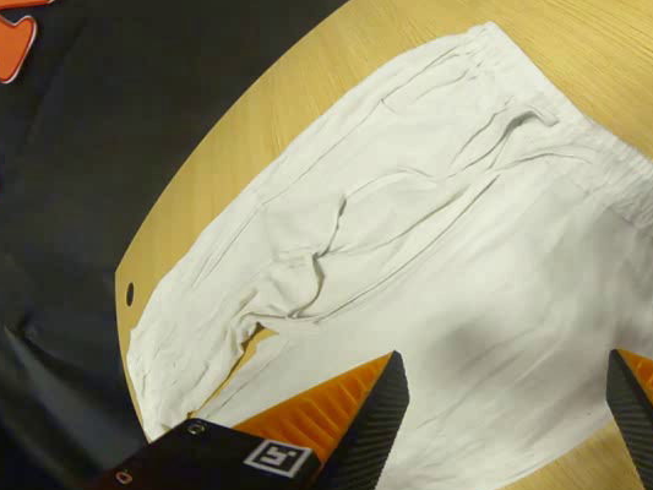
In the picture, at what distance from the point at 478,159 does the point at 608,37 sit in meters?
0.164

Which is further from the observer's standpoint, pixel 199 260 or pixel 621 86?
pixel 199 260

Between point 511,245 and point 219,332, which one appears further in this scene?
point 219,332

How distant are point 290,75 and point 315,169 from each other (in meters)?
0.216

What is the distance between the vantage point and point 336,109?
1.251ft

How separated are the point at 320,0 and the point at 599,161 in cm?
47.2

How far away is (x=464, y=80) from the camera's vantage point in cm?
28.7

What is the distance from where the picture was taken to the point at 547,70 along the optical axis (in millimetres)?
241

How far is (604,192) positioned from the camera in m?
0.182

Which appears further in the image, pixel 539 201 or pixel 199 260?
pixel 199 260

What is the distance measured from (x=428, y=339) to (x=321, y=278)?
114 mm

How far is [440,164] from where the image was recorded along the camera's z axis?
27.8cm

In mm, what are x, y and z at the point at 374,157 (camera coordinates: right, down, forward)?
(40, -85, 332)

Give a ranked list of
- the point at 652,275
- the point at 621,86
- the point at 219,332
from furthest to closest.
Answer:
the point at 219,332
the point at 621,86
the point at 652,275

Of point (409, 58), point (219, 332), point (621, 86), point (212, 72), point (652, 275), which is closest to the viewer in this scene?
point (652, 275)

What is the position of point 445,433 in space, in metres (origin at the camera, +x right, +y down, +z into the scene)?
(0.061, 0.138, 0.219)

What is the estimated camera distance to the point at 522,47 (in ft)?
0.865

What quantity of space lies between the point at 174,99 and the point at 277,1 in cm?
21.9

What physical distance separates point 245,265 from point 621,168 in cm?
35.7

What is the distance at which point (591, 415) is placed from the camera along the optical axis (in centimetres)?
16.5

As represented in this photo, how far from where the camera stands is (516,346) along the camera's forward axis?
0.668 feet

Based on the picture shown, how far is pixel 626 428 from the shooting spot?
9.0 centimetres

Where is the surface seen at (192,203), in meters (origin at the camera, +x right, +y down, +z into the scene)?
(-0.207, -0.059, 0.572)
